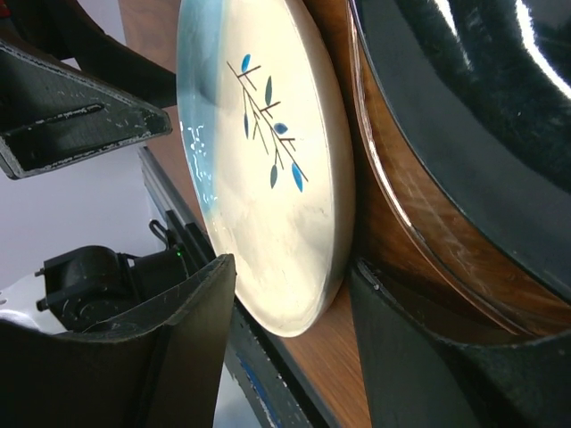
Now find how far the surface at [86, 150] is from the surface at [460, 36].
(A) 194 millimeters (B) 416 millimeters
A
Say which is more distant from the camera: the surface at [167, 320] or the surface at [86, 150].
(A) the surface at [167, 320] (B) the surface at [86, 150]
B
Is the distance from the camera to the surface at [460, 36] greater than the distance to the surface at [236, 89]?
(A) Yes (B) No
B
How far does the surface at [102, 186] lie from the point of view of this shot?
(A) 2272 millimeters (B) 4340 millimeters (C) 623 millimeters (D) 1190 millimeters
C
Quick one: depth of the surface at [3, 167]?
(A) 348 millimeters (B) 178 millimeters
B
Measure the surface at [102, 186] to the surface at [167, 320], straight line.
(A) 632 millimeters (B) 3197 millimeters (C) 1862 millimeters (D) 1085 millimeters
A
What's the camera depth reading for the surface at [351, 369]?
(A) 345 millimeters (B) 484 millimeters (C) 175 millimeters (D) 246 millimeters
C
